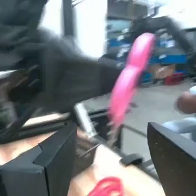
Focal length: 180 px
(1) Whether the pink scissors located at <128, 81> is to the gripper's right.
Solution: Yes
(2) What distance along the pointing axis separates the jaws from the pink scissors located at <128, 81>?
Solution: 0.029m
